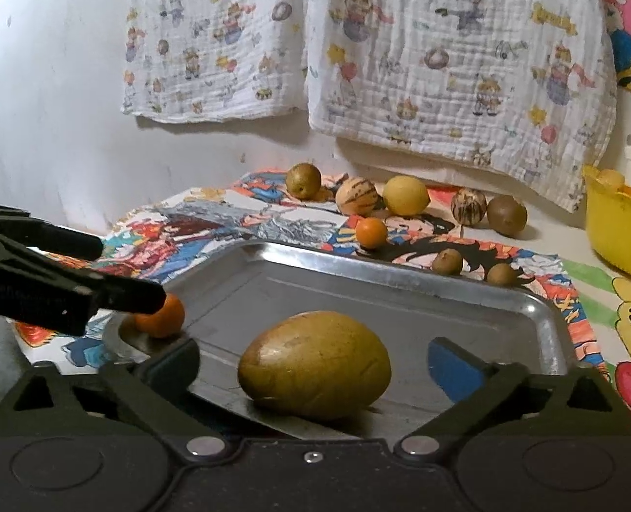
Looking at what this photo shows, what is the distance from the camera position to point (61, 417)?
0.05 m

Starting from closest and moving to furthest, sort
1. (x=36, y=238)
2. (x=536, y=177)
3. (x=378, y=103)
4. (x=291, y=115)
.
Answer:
(x=36, y=238), (x=536, y=177), (x=378, y=103), (x=291, y=115)

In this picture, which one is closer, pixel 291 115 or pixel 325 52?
pixel 325 52

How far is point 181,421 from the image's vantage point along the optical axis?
62 millimetres

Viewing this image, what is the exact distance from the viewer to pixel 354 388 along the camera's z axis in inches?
5.96

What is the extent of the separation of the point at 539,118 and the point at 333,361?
0.46m

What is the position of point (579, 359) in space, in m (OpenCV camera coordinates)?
(0.179, 0.071, 0.193)

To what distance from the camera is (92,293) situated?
0.12m

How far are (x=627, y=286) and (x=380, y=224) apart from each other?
0.30 metres

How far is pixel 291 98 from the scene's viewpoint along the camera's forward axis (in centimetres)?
57.0

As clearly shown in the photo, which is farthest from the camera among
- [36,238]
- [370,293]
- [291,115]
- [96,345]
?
[291,115]

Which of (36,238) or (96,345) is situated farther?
(96,345)

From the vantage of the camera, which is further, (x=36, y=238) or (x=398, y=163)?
(x=398, y=163)

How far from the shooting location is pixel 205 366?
21.4cm

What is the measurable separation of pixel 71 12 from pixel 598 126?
4.386ft

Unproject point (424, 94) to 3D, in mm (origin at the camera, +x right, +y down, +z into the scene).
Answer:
(157, -233, 476)

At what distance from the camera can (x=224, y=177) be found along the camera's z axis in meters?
0.72

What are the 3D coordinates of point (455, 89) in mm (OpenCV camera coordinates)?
(199, -237, 456)

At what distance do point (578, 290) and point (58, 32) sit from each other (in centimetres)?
143.3

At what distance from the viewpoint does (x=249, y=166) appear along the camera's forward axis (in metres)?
0.69

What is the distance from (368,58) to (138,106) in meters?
0.56

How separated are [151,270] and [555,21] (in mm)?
590

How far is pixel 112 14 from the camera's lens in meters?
0.69
